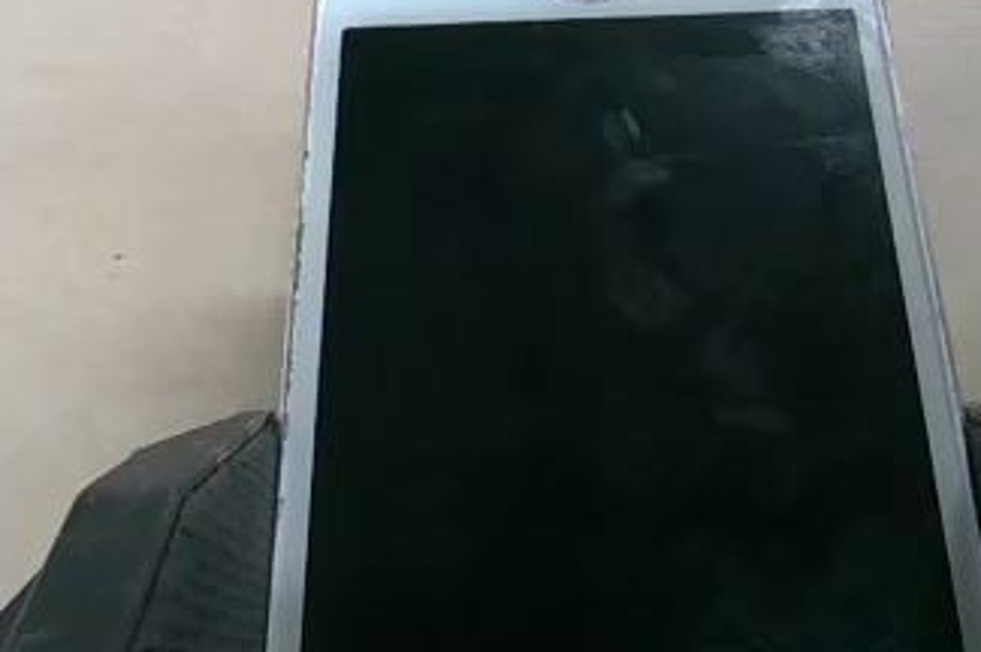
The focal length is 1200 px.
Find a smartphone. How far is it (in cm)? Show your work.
Position in the image: (599, 484)
Opposite edges: (279, 508), (976, 508)
Span in the image = 976 - 279 = 697 px
Real span ~ 5.5 cm
Distance = focal length * real span / span in the image = 1200 * 5.5 / 697 = 9.5 cm
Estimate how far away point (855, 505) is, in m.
0.093
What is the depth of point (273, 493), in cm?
9.5
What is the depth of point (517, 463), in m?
0.097
